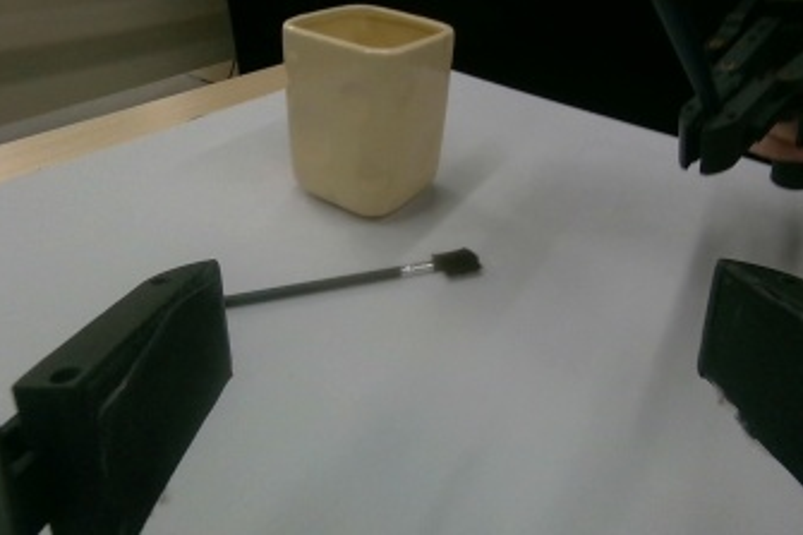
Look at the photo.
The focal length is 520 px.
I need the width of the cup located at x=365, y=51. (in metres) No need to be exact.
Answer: About 0.10 m.
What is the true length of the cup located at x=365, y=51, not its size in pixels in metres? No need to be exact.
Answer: About 0.14 m.
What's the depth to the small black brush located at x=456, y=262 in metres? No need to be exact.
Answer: About 0.30 m.
